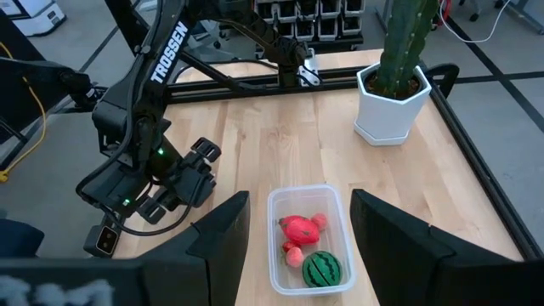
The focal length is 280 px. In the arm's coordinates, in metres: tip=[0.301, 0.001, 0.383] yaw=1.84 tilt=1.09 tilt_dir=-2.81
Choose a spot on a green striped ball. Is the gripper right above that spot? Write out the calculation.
Green striped ball: at (321, 269)
Going straight down, the gripper lands: below the picture
Error right in the picture ≈ 0.021 m
Error up in the picture ≈ 0.087 m
Picture right, in the arm's axes = (cos(yaw), sin(yaw)) = (cos(1.84), sin(1.84)) = (-0.266, 0.964)
Picture up, in the arm's axes = (-sin(yaw), cos(yaw)) = (-0.964, -0.266)
Move = error right · picture right + error up · picture up = 0.021 · (-0.266, 0.964) + 0.087 · (-0.964, -0.266) = (-0.089, -0.003) m
Target = tip + move = (0.301, 0.001) + (-0.089, -0.003) = (0.212, -0.002) m
Distance to move = √((-0.089)² + (-0.003)²) = 0.089 m
Lined up (within 0.02 m)? 0.089 ≥ 0.02, so no
